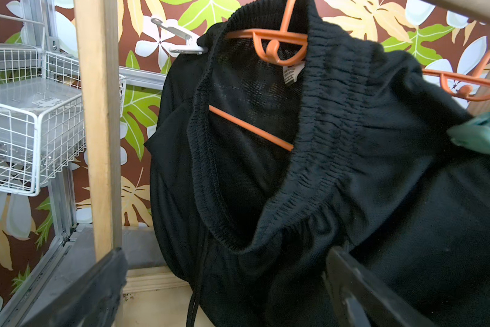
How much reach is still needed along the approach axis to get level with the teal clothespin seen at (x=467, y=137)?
Approx. 0.042 metres
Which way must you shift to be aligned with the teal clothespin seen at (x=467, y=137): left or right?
Right
